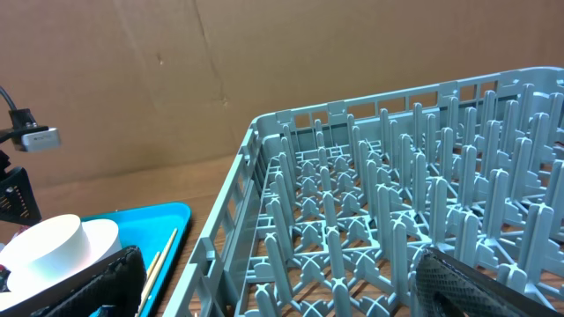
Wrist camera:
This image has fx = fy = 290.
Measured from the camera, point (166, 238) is 413 millimeters away.
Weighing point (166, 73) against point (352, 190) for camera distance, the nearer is point (352, 190).
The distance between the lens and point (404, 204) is 356 millimeters.
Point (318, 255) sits 303 millimeters from the camera.
